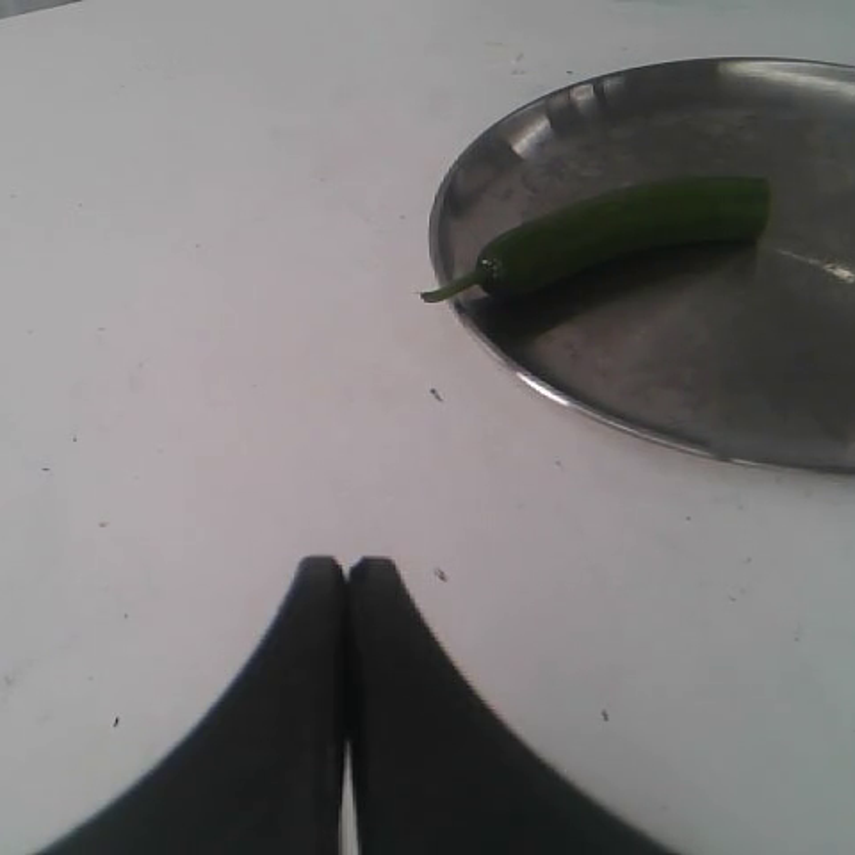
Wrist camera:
Can you see the plate?
=> Yes
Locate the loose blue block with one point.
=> Not in this picture
Give the pixel coordinates of the vegetable.
=> (x=624, y=221)
